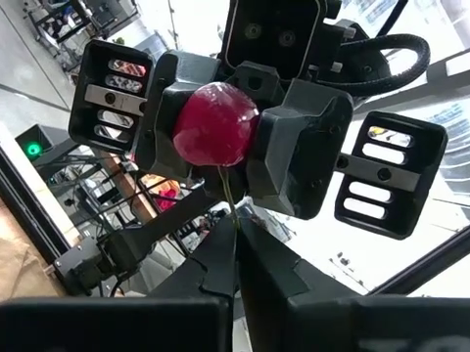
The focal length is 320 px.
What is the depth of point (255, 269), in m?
0.078
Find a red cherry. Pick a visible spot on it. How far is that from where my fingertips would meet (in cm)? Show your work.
Where the fingertips would meet: pixel (240, 234), depth ~ 11.0 cm
Red cherry: pixel (219, 115), depth ~ 8.6 cm
Ahead = object depth - fingertip depth = 8.6 - 11.0 = -2.4 cm
Right of the fingertips ~ -0.8 cm
Down from the fingertips ~ -3.6 cm
Distance = sqrt(ahead**2 + right**2 + down**2) = sqrt((-2.4)**2 + (-0.8)**2 + (-3.6)**2) = 4.4 cm
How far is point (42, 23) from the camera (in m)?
4.981
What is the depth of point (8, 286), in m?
0.456
